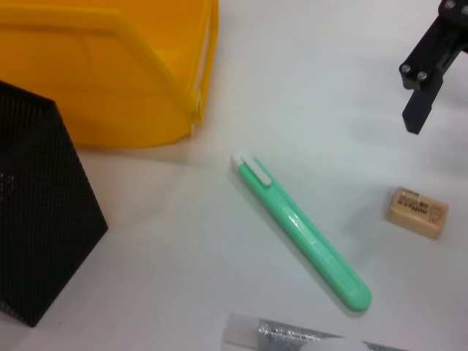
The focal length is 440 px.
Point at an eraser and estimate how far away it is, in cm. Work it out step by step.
Location: (417, 212)
Edge pixels: (411, 230), (424, 196)
Apparent size = √((424 - 411)² + (230 - 196)²) = 36 px
Real size ≈ 2.3 cm
Distance = focal length × real size / apparent size = 440 × 2.3 / 36 = 28.1 cm
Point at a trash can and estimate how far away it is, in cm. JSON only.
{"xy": [110, 73], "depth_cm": 25.8}
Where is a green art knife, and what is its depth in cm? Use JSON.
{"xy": [303, 236], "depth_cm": 26.9}
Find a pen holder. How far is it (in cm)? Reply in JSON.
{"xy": [36, 219], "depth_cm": 21.3}
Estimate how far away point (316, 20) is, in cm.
42.4
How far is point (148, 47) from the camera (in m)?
0.240
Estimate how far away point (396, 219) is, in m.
0.282
